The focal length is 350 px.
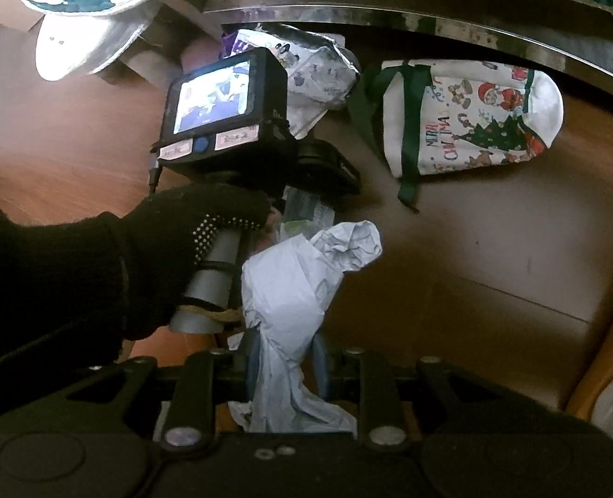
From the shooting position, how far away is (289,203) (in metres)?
0.346

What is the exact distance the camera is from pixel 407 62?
0.305 meters

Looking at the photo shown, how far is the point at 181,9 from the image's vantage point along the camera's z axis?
298mm

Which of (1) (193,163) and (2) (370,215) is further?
(2) (370,215)

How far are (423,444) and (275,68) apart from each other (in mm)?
226

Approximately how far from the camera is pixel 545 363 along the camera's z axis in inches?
11.56

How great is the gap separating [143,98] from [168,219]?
0.422 m

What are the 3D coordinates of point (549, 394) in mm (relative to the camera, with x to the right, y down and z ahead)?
(274, 159, 291)

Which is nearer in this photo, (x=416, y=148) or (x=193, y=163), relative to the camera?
(x=193, y=163)

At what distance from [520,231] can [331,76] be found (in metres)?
0.245

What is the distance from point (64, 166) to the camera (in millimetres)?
567

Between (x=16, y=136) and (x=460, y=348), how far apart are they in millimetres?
1115

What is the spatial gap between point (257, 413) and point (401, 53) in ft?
1.237

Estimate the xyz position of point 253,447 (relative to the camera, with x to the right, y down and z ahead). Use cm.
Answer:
(-0.9, 3.5, 5.3)

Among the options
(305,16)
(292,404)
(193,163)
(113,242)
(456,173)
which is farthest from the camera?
(456,173)

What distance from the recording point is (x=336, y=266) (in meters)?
0.148

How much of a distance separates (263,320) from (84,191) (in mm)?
580

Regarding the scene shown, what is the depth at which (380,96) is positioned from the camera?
0.320 meters

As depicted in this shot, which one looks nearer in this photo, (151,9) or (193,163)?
(193,163)

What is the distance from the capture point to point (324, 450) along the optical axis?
5.3 centimetres

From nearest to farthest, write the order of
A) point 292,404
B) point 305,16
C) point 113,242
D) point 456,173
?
point 292,404, point 113,242, point 305,16, point 456,173

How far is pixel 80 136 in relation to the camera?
0.543 meters

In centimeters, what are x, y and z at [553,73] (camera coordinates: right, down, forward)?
(27.1, -19.1, 26.8)
